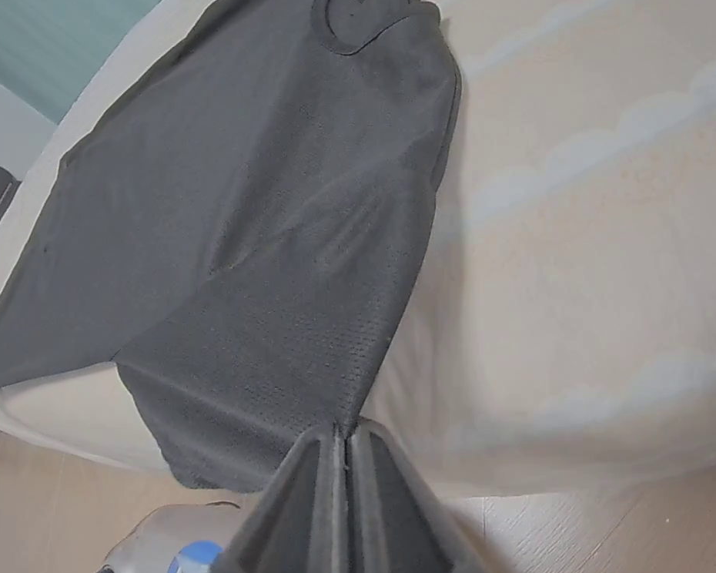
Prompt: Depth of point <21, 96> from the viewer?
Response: Roughly 184.2cm.

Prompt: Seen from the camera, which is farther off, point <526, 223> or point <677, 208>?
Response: Point <526, 223>, I'd say.

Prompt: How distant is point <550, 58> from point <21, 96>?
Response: Around 300.5cm, point to point.

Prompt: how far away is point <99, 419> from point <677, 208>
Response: Estimated: 32.9cm.

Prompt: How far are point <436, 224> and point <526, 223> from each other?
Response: About 3.2cm.

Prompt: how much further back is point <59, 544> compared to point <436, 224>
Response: Around 71.9cm deeper.

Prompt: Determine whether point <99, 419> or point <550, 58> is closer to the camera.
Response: Point <550, 58> is closer.

